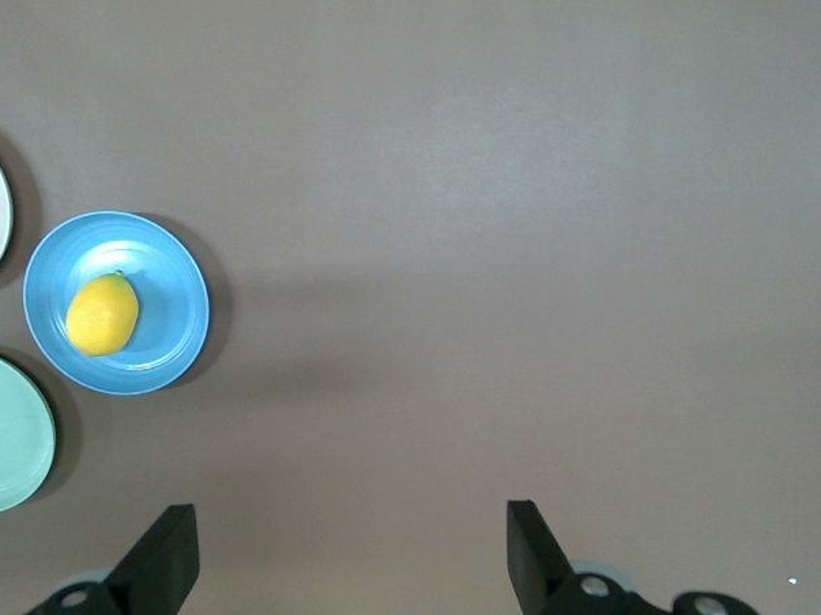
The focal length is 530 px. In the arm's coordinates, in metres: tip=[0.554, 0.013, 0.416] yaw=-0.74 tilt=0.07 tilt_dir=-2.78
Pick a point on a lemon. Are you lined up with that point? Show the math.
Lemon: pixel (102, 312)
Spot straight below the gripper: (386, 305)
Error right in the picture ~ -0.277 m
Error up in the picture ~ 0.006 m
Picture right, in the arm's axes = (cos(yaw), sin(yaw)) = (cos(-0.74), sin(-0.74)) = (0.738, -0.674)
Picture up, in the arm's axes = (-sin(yaw), cos(yaw)) = (0.674, 0.738)
Move = error right * picture right + error up * picture up = -0.277 * (0.738, -0.674) + 0.006 * (0.674, 0.738) = (-0.200, 0.191) m
Goal = tip + move = (0.554, 0.013) + (-0.200, 0.191) = (0.354, 0.204) m
Distance to move = sqrt((-0.200)**2 + 0.191**2) = 0.277 m
Lined up (within 0.02 m)? 0.277 >= 0.02, so no
